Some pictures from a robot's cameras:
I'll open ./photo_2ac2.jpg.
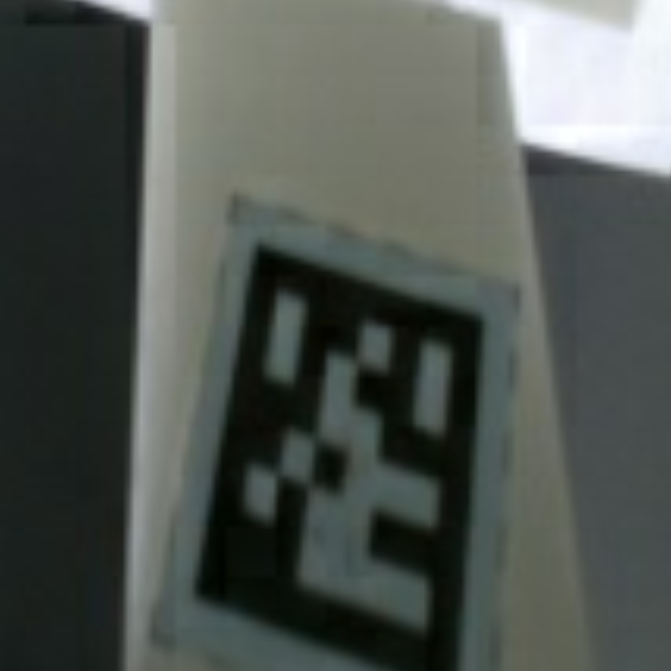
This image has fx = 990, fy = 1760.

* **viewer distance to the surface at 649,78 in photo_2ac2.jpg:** 7.6 inches
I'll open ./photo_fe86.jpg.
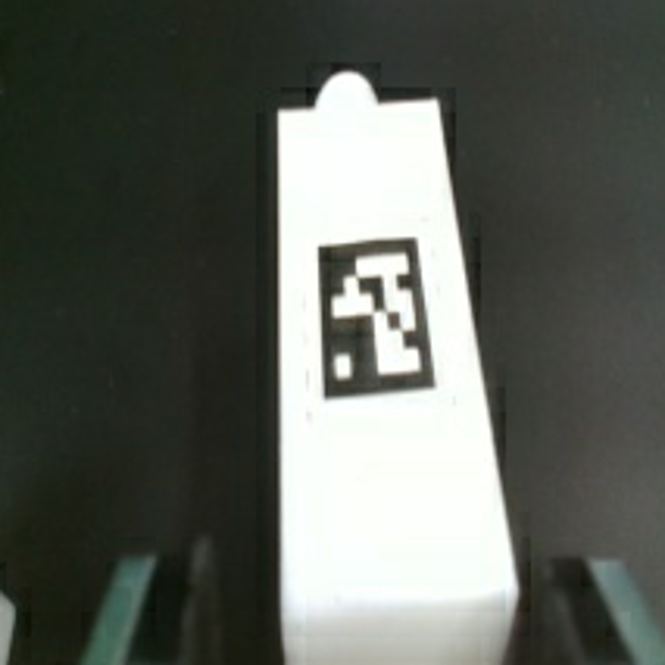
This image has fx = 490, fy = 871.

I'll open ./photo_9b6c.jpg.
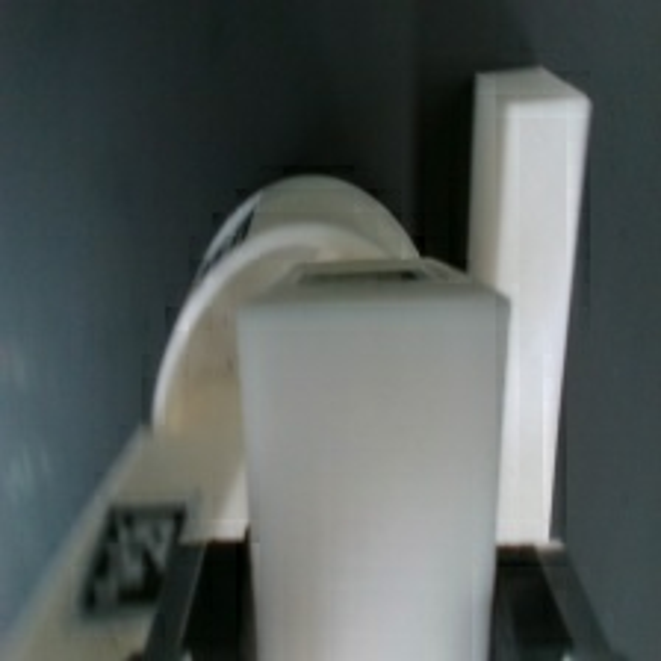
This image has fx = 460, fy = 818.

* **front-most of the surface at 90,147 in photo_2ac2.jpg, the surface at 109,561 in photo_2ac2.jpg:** The surface at 90,147 in photo_2ac2.jpg
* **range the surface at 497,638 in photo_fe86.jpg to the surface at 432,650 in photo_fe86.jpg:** 0.4 inches
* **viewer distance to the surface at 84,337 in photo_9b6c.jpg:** 6.4 inches
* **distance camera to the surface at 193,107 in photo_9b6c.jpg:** 5.7 inches
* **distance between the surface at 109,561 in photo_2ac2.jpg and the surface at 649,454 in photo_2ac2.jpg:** 6.8 inches
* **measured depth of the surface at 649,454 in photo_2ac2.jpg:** 11.8 inches
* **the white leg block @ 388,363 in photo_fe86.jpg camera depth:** 3.4 inches
